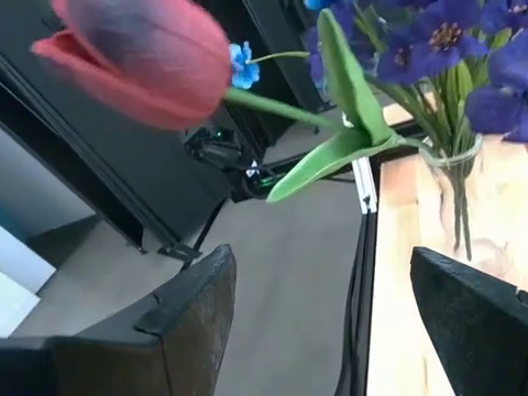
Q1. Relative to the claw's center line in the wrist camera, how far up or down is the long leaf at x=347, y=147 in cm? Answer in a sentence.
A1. Move 1.4 centimetres up.

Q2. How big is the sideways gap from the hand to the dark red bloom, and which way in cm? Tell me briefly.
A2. Something like 5.6 centimetres to the left.

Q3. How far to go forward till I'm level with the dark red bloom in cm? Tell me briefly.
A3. 1.5 centimetres in the pointing direction.

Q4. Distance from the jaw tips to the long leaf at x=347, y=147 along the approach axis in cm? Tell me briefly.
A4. 9.1 centimetres.

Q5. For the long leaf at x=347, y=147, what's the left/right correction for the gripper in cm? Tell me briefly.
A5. 1.6 centimetres to the right, roughly.

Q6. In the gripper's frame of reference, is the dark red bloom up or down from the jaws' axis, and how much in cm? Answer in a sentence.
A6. It's 6.0 centimetres up.

